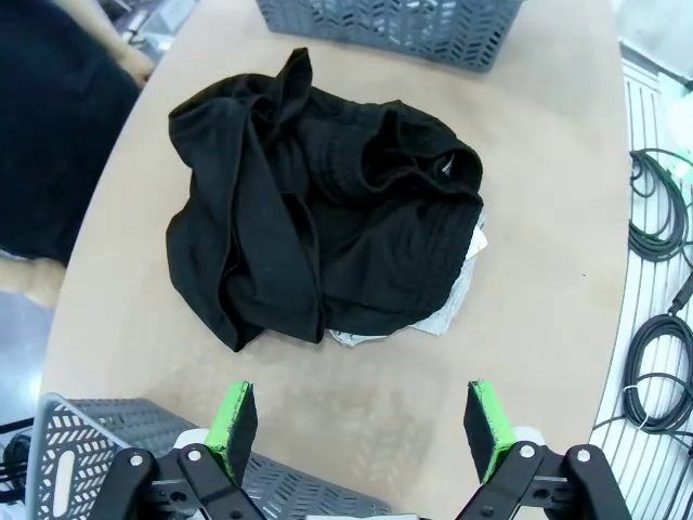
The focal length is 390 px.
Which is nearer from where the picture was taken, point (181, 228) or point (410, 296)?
point (410, 296)

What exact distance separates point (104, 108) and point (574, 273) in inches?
25.50

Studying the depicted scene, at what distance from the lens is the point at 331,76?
40.5cm

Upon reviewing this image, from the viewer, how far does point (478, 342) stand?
337 millimetres

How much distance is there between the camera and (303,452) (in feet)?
1.07

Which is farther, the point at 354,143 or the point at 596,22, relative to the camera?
the point at 596,22

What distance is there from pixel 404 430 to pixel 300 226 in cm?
20.2

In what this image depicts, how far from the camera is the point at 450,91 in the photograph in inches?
15.42

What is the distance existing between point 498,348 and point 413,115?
0.746 ft

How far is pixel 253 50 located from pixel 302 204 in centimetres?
27.5

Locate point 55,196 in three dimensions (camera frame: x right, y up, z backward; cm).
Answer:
(-41.8, 8.9, -45.3)

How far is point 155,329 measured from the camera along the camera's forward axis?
36.0 cm

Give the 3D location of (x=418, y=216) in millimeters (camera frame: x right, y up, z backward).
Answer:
(58, 33, -305)

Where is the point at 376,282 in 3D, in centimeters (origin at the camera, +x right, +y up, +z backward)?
(2.3, -1.8, -28.7)

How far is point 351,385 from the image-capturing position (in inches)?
13.29

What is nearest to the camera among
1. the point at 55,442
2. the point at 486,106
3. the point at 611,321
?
the point at 55,442

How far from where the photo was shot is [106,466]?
0.31m

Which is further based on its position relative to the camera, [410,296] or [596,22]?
[596,22]

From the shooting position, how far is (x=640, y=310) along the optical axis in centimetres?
46.3

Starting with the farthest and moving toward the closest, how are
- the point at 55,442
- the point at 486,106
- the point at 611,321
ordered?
the point at 486,106, the point at 611,321, the point at 55,442

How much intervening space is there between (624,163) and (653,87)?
389 millimetres

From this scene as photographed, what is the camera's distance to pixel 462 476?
12.25 inches

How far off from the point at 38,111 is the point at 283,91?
1.191 feet
